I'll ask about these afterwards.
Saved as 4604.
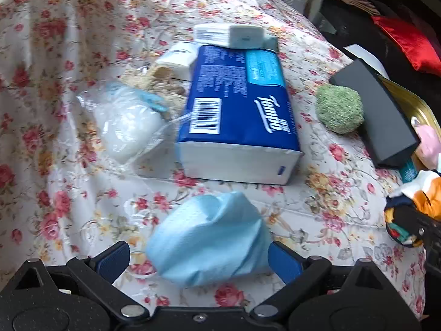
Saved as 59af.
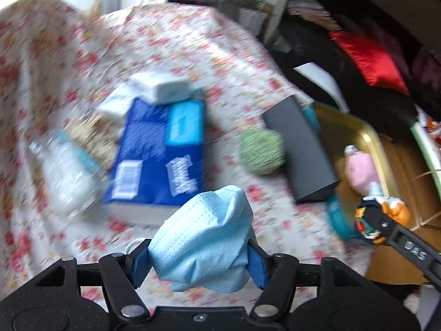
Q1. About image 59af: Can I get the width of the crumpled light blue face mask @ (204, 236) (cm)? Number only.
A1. 6.3

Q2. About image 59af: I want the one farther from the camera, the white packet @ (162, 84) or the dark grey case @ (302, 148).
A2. dark grey case

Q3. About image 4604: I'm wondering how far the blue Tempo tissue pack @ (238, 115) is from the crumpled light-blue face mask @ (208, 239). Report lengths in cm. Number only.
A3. 9.5

